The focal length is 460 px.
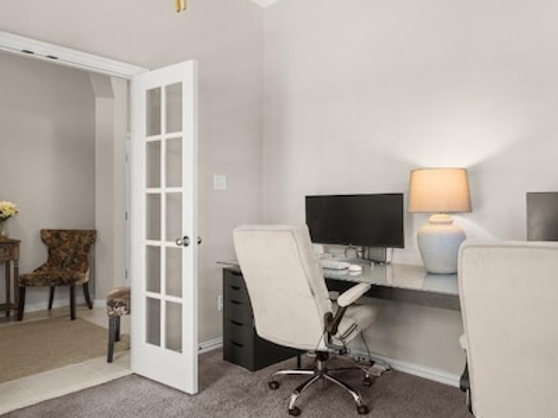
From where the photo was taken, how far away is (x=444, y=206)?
2.55 meters

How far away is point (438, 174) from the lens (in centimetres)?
259

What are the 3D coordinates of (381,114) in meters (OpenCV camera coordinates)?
(0.72, -0.66, 3.17)

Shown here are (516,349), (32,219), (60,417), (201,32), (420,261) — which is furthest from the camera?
(32,219)

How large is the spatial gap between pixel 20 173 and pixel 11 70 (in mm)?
1082

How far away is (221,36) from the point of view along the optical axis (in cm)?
367

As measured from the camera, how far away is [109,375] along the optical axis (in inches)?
123

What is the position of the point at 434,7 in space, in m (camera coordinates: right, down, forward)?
(1.01, -1.31, 2.90)

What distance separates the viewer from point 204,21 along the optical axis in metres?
3.55

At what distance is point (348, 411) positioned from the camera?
248 centimetres

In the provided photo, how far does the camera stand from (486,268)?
1405 millimetres

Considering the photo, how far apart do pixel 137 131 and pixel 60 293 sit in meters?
2.98

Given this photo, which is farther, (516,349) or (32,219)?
(32,219)

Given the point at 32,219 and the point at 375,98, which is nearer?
the point at 375,98

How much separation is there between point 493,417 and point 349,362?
1739 millimetres

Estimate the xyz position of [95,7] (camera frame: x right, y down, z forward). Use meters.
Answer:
(-1.13, -1.25, 2.91)

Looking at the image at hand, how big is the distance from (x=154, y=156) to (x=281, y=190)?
1.16 m

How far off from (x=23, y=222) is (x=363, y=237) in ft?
12.5

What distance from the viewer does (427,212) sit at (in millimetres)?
2652

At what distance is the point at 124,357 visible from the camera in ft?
11.4

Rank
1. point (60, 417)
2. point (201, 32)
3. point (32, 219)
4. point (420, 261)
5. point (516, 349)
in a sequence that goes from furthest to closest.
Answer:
point (32, 219)
point (201, 32)
point (420, 261)
point (60, 417)
point (516, 349)

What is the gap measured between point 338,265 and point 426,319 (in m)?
0.70
